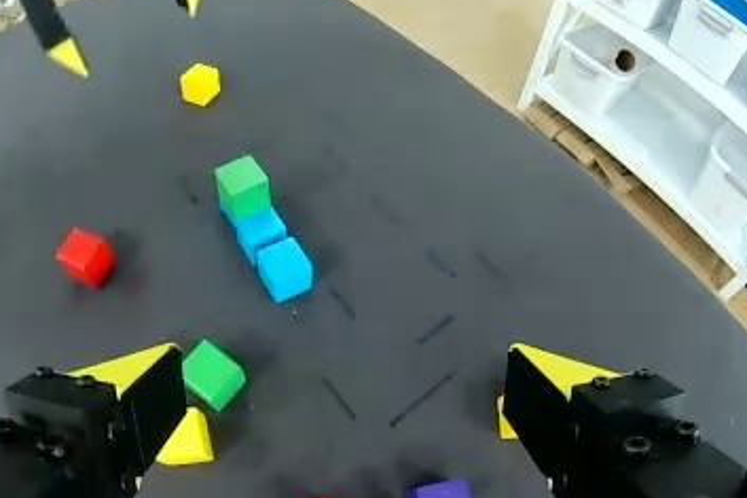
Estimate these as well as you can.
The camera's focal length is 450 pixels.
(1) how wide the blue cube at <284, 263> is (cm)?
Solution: 3.5 cm
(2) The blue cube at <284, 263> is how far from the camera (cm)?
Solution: 30.2 cm
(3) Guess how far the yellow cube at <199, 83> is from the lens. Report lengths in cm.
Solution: 43.3 cm
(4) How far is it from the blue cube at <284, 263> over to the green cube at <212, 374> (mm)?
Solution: 92 mm
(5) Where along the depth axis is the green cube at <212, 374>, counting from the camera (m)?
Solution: 0.244 m
